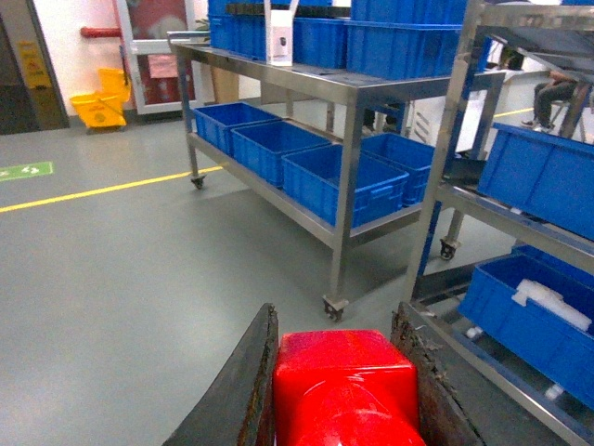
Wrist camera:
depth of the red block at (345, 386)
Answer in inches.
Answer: About 3.0 inches from the camera.
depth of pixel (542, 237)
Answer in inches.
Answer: About 31.3 inches from the camera.
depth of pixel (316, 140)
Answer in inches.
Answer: About 72.4 inches from the camera.
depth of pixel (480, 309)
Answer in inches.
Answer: About 44.0 inches from the camera.
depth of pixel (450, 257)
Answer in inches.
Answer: About 73.7 inches from the camera.
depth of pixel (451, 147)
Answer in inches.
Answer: About 37.4 inches from the camera.
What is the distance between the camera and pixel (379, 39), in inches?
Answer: Close to 49.9 inches.
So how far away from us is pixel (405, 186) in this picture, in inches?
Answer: It's roughly 58.4 inches from the lens.
